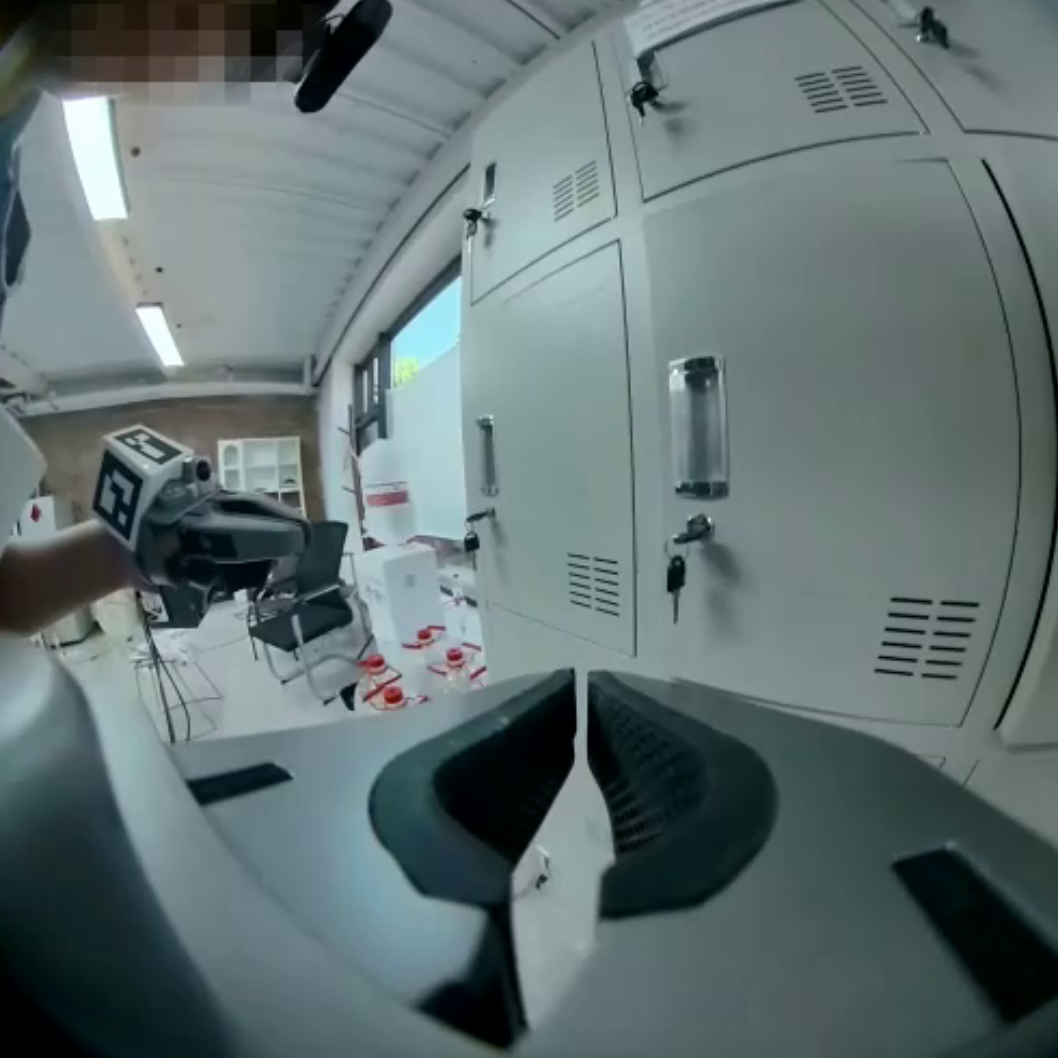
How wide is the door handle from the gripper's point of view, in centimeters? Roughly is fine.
Approx. 5 cm.
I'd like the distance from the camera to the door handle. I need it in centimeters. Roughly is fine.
Approx. 26 cm.
